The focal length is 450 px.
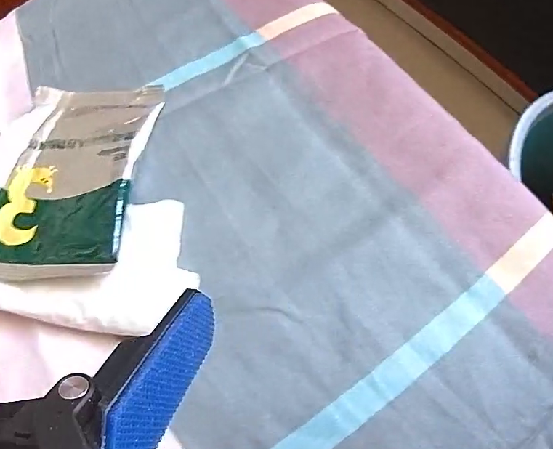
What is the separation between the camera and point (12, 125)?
23.7cm

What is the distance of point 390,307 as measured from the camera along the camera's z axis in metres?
0.191

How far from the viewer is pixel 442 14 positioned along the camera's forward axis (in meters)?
0.819

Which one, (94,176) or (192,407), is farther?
(94,176)

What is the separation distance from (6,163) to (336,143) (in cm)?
19.3

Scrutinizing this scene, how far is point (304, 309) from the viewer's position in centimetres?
19.4

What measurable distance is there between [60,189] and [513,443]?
24.9 centimetres

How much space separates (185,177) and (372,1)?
39.20 inches

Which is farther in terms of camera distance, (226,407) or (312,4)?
(312,4)

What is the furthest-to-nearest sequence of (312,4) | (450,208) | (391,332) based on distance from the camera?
(312,4) → (450,208) → (391,332)

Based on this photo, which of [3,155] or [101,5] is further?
[101,5]

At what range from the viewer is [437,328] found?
0.606ft

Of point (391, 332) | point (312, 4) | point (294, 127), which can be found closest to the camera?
point (391, 332)

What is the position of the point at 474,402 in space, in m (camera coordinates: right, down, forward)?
(0.080, 0.079, 0.168)

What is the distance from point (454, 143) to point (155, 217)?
0.161 meters

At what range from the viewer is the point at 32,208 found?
21.7 centimetres

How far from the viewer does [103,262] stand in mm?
192

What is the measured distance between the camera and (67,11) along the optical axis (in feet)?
1.007

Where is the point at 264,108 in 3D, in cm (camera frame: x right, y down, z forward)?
(-0.8, -6.5, 24.7)

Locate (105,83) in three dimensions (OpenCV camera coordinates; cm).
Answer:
(-11.5, -8.5, 26.6)

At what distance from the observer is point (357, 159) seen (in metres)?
0.227

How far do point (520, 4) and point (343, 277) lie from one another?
27.87 inches

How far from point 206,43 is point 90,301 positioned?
0.584 ft
